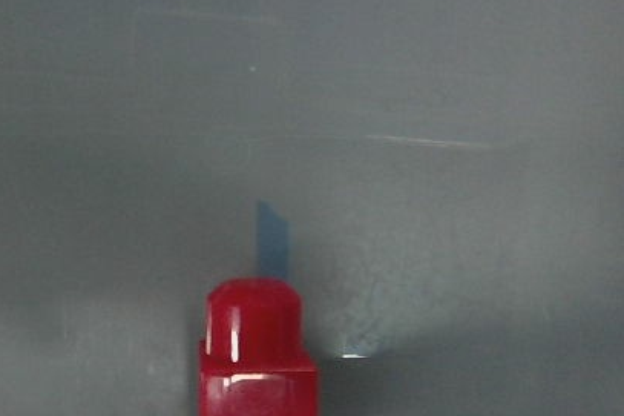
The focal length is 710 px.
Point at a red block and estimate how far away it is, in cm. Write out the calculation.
Position in the image: (259, 407)
Edges: (198, 389), (318, 389)
Size in pixels = 318 − 198 = 120 px
Physical size ≈ 3.1 cm
Distance from the camera = focal length × physical size ÷ size in pixels = 710 × 3.1 ÷ 120 = 18.3 cm
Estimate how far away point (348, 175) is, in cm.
21.5
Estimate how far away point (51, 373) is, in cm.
21.9
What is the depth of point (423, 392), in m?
0.23
